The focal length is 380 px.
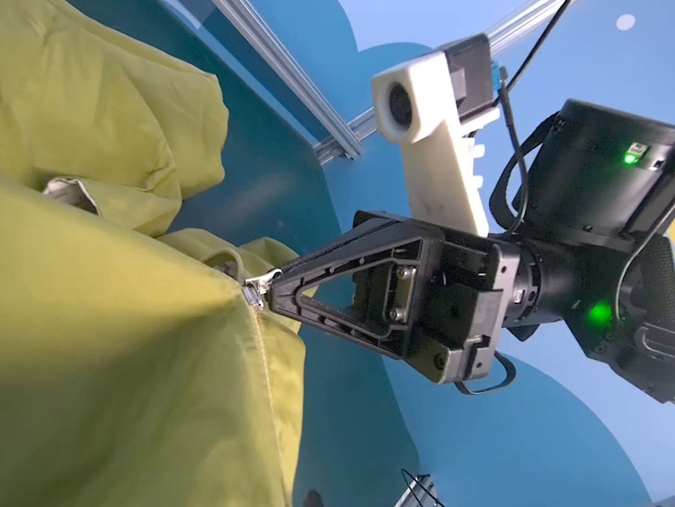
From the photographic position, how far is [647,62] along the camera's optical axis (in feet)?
2.417

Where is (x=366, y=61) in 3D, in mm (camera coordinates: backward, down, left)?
(-752, -327, -47)

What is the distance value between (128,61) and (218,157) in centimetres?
10.4

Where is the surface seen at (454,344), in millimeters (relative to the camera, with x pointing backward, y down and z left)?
(-184, 41, -54)

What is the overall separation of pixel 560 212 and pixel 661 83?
0.673m

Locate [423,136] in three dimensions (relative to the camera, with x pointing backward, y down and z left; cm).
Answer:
(-18.7, -4.9, -3.8)

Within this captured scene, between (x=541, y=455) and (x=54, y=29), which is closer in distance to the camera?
(x=54, y=29)

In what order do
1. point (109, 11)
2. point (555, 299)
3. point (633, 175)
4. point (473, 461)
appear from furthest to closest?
point (473, 461) > point (109, 11) > point (555, 299) > point (633, 175)

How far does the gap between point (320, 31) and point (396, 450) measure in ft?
2.200

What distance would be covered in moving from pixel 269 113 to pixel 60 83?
521mm

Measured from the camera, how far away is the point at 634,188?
0.218 meters

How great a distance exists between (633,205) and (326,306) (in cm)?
16.6

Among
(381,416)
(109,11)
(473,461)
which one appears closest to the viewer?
(109,11)

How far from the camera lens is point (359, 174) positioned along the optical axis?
892mm

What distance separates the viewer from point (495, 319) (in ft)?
0.604

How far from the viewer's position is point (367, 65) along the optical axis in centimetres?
75.9

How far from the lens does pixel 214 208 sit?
425 mm

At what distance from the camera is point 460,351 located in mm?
184

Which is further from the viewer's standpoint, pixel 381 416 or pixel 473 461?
pixel 473 461

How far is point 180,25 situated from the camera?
0.529 metres

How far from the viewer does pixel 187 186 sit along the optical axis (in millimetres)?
349

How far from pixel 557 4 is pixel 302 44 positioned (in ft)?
1.530

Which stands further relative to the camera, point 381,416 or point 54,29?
point 381,416
